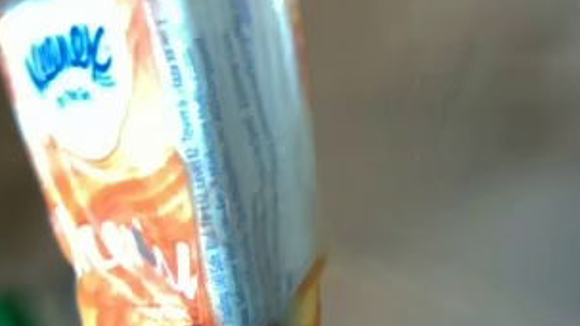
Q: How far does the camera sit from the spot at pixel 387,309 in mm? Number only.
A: 302
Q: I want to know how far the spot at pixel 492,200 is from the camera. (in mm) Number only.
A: 269
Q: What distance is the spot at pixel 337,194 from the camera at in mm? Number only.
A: 310
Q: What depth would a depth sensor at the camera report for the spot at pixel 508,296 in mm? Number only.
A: 270
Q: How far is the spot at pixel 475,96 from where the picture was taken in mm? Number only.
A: 269
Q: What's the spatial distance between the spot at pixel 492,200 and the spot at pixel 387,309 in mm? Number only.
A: 74
